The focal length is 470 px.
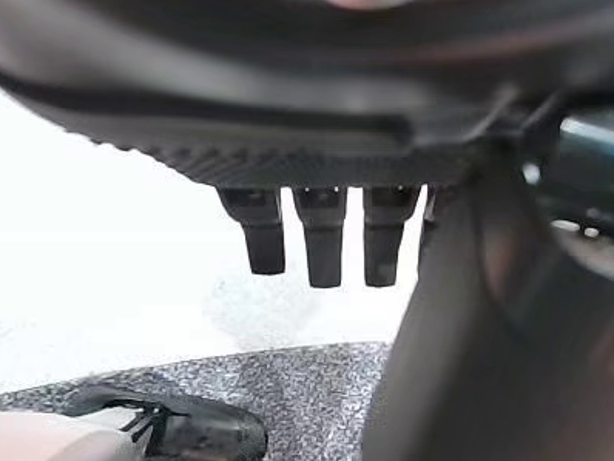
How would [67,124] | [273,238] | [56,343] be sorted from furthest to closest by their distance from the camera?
[56,343] > [273,238] > [67,124]

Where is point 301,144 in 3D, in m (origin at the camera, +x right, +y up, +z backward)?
(-0.001, 0.011, -0.065)

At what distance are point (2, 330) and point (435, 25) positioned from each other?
568 mm

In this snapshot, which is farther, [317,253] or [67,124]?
[317,253]

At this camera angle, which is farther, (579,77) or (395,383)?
(395,383)

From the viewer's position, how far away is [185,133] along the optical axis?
0.065 metres

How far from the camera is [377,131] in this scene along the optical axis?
0.059m

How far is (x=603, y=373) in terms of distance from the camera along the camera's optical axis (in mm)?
49

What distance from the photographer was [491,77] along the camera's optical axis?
5.2 cm

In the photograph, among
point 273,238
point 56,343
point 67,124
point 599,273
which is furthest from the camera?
point 56,343

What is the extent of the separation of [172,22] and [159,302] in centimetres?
50.3

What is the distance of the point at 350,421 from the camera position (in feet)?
1.659

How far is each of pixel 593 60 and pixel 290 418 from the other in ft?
1.664

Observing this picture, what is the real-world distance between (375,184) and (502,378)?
0.130 ft

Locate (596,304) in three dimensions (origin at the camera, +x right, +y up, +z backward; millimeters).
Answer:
(31, -8, -47)

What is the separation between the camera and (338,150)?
0.218ft

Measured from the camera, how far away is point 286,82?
5.5 centimetres

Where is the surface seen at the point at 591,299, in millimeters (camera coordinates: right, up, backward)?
(31, -7, -47)

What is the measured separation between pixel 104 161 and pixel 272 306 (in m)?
0.243

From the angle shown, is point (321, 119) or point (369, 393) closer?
point (321, 119)

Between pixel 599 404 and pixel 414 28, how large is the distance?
47 millimetres

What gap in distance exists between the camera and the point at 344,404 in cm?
51.1

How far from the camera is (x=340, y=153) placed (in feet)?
0.220
